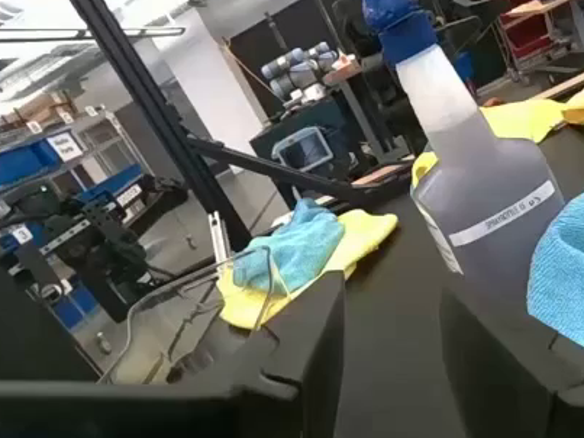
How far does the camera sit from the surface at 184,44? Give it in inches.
203.7 inches
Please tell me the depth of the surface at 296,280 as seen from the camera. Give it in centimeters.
59.1 centimeters
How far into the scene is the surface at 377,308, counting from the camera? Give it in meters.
0.474 meters
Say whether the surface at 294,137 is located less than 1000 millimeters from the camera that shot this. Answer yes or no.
no
